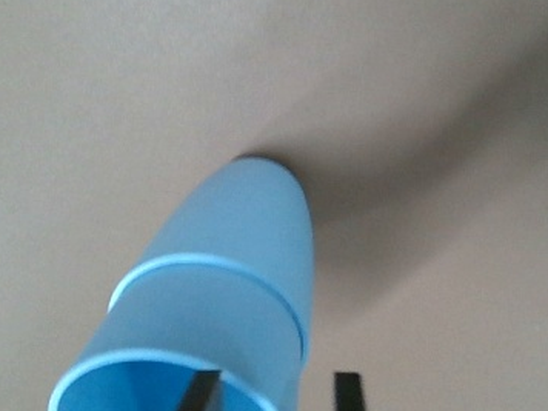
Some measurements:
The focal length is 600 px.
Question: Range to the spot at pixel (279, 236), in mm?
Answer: 235 mm

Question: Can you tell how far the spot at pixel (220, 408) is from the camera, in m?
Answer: 0.165 m

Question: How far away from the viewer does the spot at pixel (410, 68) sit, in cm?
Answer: 27.9 cm

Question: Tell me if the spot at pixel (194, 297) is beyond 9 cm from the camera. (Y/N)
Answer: Y

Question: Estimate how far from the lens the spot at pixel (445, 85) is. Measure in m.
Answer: 0.279 m

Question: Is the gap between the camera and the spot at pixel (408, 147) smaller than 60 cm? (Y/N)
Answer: Y

